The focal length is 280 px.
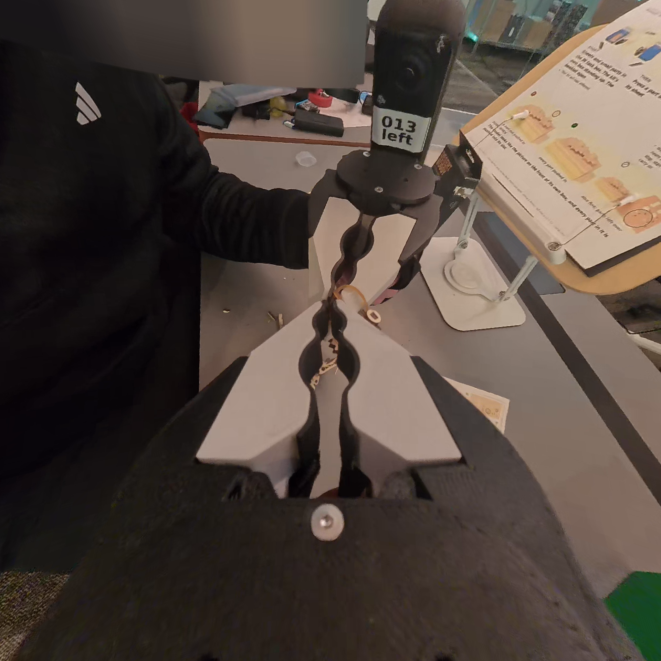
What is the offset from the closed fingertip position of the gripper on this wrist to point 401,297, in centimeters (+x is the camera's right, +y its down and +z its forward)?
(12.4, -4.3, 33.3)

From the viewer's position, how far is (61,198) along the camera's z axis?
220 mm

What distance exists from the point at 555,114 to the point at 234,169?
0.555 m

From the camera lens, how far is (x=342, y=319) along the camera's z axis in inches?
4.68

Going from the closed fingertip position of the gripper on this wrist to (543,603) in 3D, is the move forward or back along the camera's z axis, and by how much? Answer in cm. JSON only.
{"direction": "back", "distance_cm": 11.2}

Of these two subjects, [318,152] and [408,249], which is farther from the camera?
[318,152]

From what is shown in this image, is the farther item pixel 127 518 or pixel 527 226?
pixel 527 226

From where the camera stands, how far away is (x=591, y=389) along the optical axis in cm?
44.5

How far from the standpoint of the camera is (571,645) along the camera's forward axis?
0.037 metres

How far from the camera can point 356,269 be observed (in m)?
0.165

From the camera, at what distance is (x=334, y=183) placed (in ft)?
0.659

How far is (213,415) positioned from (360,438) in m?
0.039

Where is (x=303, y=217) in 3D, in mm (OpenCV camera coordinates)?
(-30, -127, 310)

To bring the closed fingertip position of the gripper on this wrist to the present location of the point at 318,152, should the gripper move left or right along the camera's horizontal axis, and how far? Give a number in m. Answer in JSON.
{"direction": "left", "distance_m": 0.029}

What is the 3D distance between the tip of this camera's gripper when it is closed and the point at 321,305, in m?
0.027

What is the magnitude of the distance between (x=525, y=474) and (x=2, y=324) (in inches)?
12.57

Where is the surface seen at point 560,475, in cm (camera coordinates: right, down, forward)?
(30.2, 19.1, 36.4)

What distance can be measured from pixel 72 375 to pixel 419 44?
356mm

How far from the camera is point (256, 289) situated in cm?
44.5

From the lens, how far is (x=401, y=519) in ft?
0.163

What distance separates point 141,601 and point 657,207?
489 millimetres

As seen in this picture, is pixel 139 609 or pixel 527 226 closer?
pixel 139 609

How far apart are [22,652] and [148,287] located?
1.088 ft

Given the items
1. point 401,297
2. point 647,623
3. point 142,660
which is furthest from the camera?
point 401,297

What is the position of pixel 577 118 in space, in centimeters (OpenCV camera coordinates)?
(32.0, -27.4, 36.0)

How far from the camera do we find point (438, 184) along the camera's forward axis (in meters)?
0.425

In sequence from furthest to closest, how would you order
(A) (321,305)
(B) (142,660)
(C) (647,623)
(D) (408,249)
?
(C) (647,623) > (D) (408,249) > (A) (321,305) > (B) (142,660)
